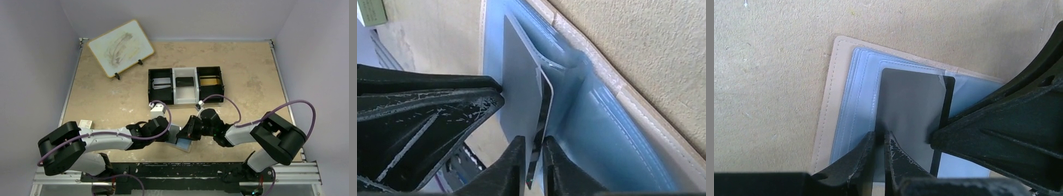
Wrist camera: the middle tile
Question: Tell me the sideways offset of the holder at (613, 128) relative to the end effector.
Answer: right: 1.3 in

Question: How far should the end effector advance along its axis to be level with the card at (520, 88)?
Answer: 1.0 in

